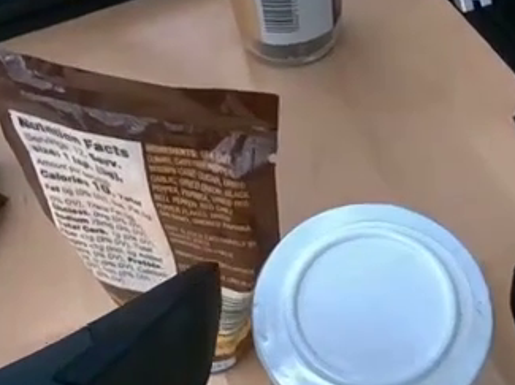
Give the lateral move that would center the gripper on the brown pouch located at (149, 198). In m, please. left: 0.054 m
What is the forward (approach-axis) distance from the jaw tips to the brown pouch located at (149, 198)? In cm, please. about 2.9 cm
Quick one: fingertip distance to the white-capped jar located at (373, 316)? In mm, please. about 17 mm
